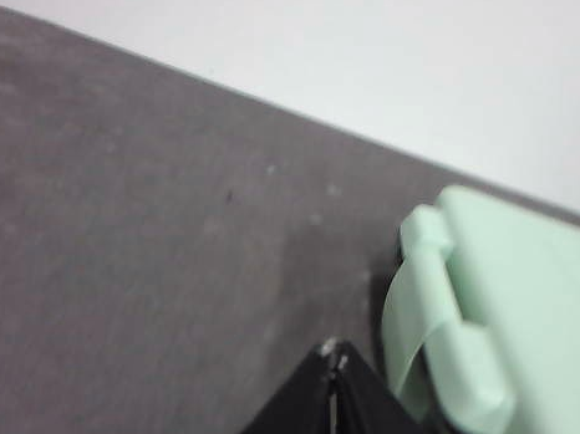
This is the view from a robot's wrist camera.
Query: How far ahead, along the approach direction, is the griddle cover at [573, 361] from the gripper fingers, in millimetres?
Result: Approx. 115 millimetres.
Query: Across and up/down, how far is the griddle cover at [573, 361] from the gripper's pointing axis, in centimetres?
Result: You'd move 10.8 centimetres to the right and 7.7 centimetres down.
